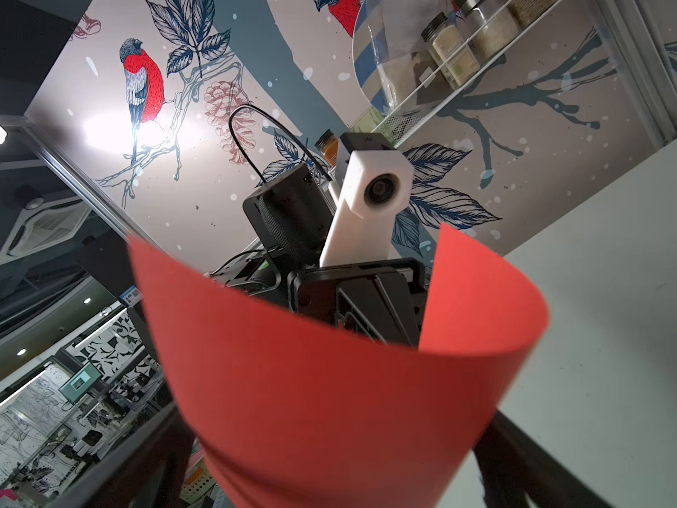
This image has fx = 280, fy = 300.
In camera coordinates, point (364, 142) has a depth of 168 mm.
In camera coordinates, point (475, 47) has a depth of 479 mm.
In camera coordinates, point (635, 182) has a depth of 525 mm.
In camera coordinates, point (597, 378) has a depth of 354 mm.
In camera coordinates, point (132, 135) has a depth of 652 mm.
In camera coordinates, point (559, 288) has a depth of 479 mm.
